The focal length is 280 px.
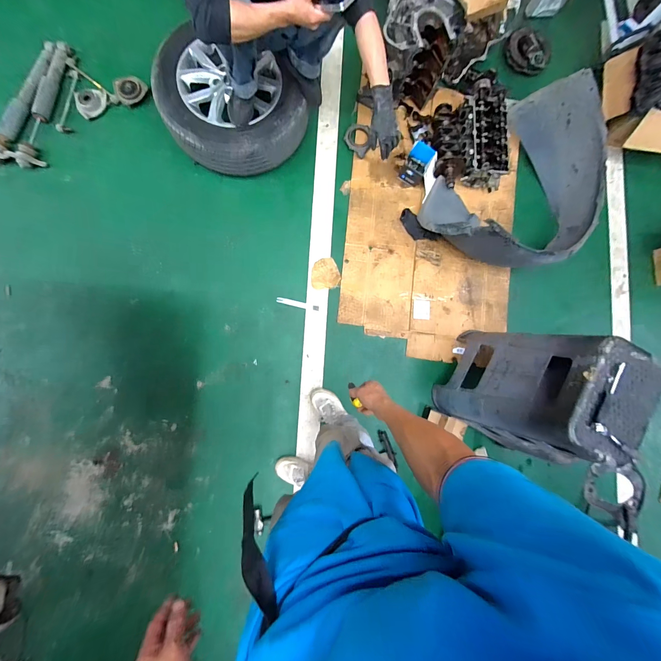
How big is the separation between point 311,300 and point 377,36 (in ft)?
2.973

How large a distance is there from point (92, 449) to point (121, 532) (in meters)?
0.393

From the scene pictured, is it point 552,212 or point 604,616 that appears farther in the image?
point 552,212

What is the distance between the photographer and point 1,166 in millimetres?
1288

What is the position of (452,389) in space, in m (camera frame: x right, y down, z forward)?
(0.504, 0.242, 1.170)

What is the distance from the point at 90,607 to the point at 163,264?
5.228ft

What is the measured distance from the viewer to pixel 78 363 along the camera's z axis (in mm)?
1258

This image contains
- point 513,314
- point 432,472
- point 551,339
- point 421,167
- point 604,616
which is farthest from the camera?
point 513,314

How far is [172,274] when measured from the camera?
131.1 centimetres

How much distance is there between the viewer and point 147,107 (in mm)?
1367

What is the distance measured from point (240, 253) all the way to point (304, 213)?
36.5 cm

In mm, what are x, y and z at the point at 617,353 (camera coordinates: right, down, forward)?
(730, 59, 722)

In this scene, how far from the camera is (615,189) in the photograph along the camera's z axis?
1.639 m

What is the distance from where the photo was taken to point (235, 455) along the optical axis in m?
1.280

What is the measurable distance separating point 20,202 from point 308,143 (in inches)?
52.86

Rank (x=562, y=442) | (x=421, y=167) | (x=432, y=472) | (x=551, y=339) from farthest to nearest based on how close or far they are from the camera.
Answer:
(x=421, y=167)
(x=551, y=339)
(x=562, y=442)
(x=432, y=472)

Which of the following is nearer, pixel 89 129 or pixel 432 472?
pixel 432 472

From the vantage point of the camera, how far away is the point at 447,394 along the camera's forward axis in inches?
47.37

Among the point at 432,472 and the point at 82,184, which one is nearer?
the point at 432,472

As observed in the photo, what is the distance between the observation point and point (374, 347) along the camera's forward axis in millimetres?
1336

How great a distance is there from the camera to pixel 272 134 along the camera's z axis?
1194 millimetres

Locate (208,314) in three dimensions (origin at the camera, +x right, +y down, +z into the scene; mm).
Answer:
(-559, -72, 1300)

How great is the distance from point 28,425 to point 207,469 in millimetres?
799
